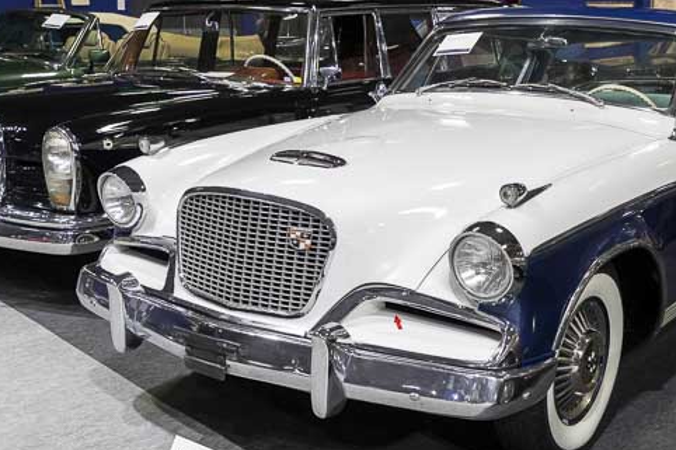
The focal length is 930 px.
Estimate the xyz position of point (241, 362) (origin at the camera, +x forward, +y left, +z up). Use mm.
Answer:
(2882, 296, -424)

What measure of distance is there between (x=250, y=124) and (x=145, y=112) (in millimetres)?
554

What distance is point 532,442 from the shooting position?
290 cm

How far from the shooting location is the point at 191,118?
186 inches

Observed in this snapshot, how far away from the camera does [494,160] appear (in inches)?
123

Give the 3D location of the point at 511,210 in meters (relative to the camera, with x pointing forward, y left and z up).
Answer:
(2.68, -0.50, 0.04)

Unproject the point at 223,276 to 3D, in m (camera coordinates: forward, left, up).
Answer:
(3.06, 0.37, -0.17)

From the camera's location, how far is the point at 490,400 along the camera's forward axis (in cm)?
251

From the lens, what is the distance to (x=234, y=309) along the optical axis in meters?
3.05

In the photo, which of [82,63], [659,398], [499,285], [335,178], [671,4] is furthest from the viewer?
[671,4]

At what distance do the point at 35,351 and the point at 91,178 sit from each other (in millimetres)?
853

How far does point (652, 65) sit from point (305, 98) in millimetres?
1943

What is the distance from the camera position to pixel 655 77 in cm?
382

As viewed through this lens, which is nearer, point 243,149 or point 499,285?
point 499,285

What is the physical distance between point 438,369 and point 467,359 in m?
0.09

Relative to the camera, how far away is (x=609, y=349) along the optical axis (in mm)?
3138

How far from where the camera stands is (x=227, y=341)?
9.56ft

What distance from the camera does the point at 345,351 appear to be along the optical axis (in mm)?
2670

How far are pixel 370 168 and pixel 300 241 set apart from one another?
389mm

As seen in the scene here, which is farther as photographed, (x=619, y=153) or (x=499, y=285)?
(x=619, y=153)

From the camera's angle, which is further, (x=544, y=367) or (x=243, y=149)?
(x=243, y=149)

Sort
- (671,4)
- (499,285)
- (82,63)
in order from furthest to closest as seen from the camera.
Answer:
(671,4)
(82,63)
(499,285)

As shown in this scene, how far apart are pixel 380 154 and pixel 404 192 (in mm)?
370
